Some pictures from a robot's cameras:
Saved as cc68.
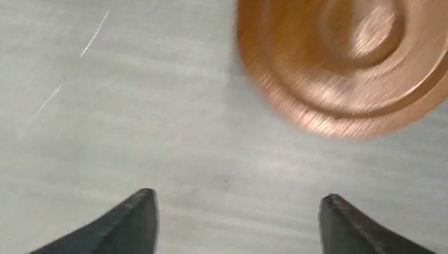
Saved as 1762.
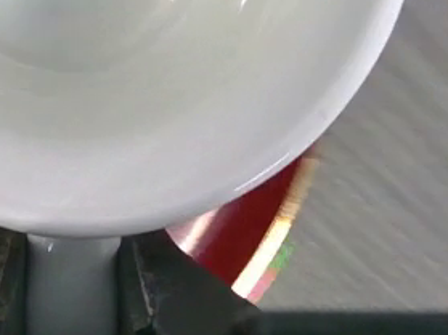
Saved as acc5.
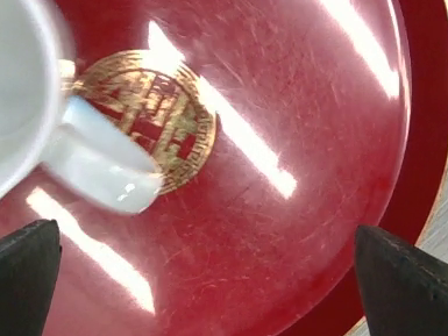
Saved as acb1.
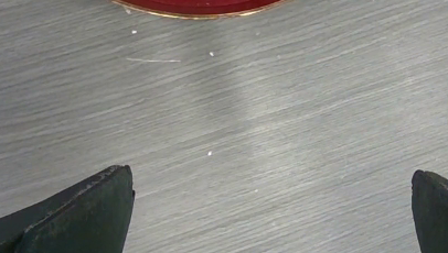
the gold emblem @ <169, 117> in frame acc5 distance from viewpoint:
0.240 m
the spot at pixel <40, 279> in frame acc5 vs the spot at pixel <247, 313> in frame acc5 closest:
The spot at pixel <40, 279> in frame acc5
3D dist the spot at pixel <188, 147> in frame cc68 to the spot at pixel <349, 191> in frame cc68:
0.093 m
